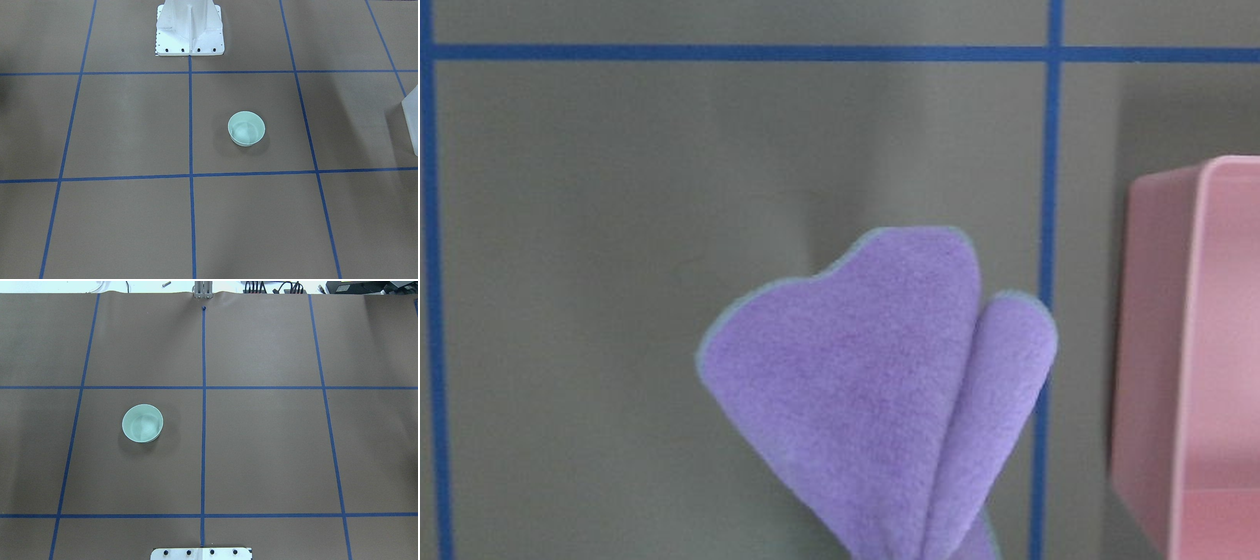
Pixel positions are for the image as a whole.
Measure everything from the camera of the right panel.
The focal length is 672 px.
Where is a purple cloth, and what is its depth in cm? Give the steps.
Position in the image: (880, 387)
Opposite edges: (802, 500), (1053, 322)
Apparent size = √((1053 - 802)² + (500 - 322)²) = 308 px
True size ≈ 9.5 cm
Distance from the camera = focal length × true size / apparent size = 672 × 9.5 / 308 = 20.7 cm
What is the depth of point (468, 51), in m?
0.420
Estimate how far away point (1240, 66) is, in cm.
45.1
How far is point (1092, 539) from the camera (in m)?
0.476
